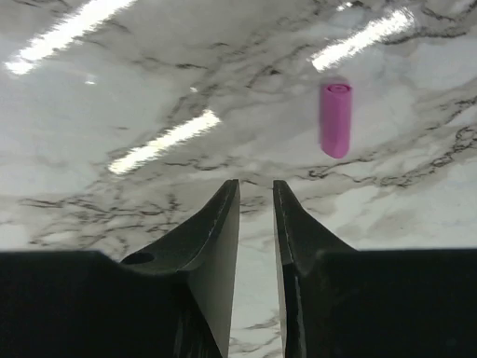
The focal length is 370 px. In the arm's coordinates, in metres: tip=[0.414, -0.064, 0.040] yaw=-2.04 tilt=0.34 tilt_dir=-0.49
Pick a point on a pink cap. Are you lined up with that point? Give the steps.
Pink cap: pixel (335, 95)
Going straight down, the gripper lands at: (257, 155)
Offset right in the picture ≈ 0.032 m
Offset up in the picture ≈ 0.033 m
Picture right, in the arm's axes = (cos(yaw), sin(yaw)) = (cos(-2.04), sin(-2.04)) = (-0.452, -0.892)
Picture up, in the arm's axes = (-sin(yaw), cos(yaw)) = (0.892, -0.452)
Move = offset right × picture right + offset up × picture up = 0.032 × (-0.452, -0.892) + 0.033 × (0.892, -0.452) = (0.015, -0.043) m
New position = tip + move = (0.414, -0.064) + (0.015, -0.043) = (0.429, -0.107) m
Distance to move = √(0.015² + (-0.043)²) = 0.046 m
Lined up (within 0.02 m)? 0.046 ≥ 0.02, so no
